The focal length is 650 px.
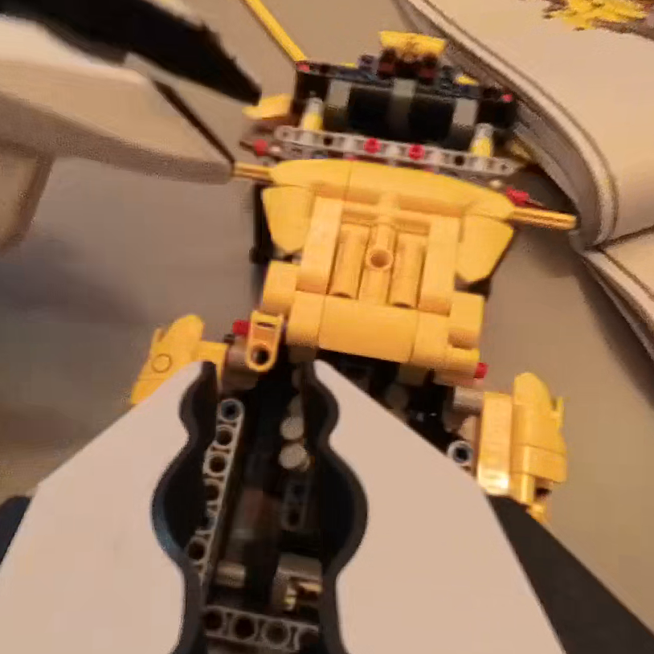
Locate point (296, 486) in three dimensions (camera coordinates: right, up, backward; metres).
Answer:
(-0.009, -0.044, -0.168)

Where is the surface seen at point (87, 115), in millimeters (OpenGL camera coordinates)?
(-51, 43, -141)

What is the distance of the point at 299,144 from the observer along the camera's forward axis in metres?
0.25

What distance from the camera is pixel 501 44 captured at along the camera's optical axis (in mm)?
305

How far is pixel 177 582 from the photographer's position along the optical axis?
0.245 feet

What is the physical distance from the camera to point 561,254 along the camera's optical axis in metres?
0.27

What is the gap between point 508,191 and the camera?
0.848 feet

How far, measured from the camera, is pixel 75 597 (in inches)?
2.81

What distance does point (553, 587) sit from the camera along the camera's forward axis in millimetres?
78

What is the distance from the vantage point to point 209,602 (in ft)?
0.51

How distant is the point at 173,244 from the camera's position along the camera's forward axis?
0.848 ft

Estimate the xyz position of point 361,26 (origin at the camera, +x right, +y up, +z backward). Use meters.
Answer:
(0.013, 0.134, -0.330)
